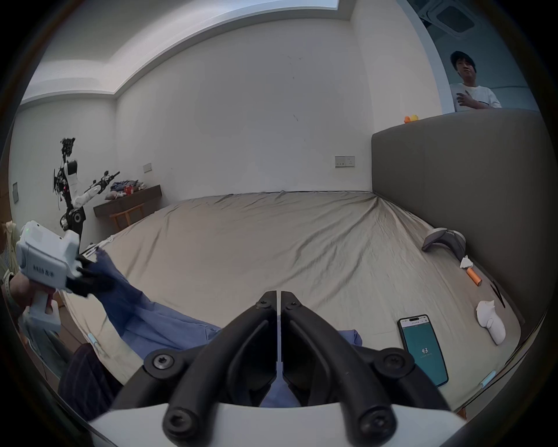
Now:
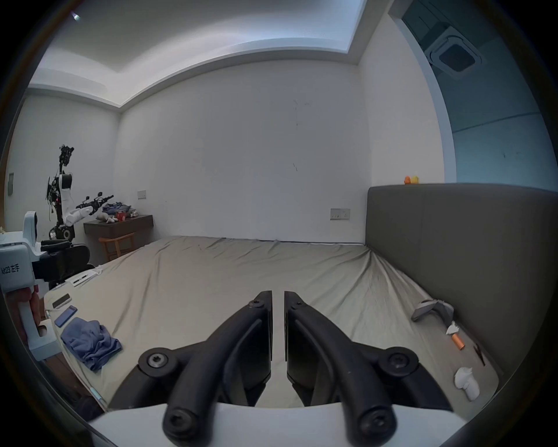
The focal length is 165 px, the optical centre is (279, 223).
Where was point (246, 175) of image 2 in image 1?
[248, 130]
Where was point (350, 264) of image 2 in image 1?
[357, 205]
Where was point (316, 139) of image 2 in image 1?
[314, 91]
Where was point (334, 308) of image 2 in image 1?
[341, 236]
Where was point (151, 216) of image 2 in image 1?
[158, 186]
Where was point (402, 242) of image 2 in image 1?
[407, 181]
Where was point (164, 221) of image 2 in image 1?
[172, 188]
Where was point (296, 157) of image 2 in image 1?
[295, 108]
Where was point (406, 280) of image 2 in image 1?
[414, 218]
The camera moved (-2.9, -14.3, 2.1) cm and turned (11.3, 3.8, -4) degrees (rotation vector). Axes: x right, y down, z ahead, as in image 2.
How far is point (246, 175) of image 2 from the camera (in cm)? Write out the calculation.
Same point in image 1: (248, 130)
Lens distortion: too large to triangulate
Depth ≈ 135.8 cm
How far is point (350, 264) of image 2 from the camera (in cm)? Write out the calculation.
Same point in image 1: (357, 205)
Lens distortion: too large to triangulate
Depth ≈ 91.5 cm
